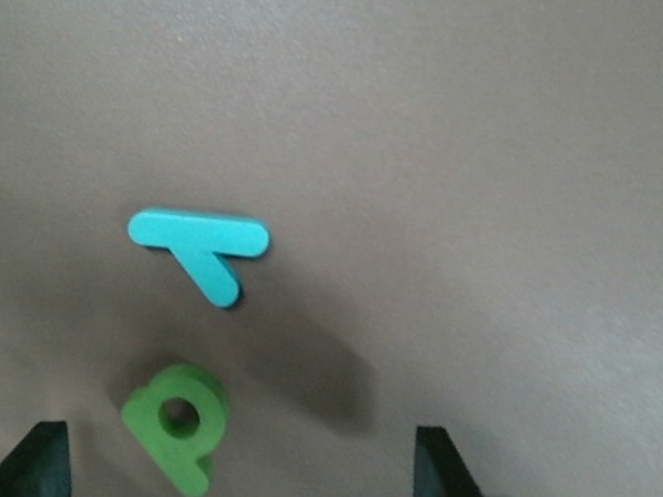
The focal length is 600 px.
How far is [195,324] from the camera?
0.16 metres

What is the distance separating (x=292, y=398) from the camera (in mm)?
165

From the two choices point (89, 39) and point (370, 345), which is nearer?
point (89, 39)

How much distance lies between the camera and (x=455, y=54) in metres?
0.15

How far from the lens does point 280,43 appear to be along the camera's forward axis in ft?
0.49

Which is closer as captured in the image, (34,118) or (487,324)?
(34,118)

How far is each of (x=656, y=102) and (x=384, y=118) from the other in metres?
0.07

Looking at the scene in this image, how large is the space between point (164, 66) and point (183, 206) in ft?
0.12

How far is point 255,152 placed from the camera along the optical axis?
0.15 m

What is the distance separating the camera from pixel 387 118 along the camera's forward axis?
0.509 ft

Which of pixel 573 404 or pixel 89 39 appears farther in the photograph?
pixel 573 404

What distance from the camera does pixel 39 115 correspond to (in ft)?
0.48

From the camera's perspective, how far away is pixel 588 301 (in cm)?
17.0

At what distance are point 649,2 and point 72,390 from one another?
0.18 m

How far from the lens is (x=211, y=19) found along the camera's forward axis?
14.6 centimetres

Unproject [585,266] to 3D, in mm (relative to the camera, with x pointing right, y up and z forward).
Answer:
(69, -5, 168)

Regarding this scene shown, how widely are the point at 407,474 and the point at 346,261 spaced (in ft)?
0.21

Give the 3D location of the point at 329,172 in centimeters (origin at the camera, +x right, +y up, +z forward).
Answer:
(-0.1, 2.0, 15.6)

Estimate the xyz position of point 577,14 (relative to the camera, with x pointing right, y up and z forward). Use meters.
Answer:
(0.064, 0.061, 0.156)

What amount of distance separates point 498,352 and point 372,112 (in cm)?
7.5

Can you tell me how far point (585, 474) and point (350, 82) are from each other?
0.429 ft
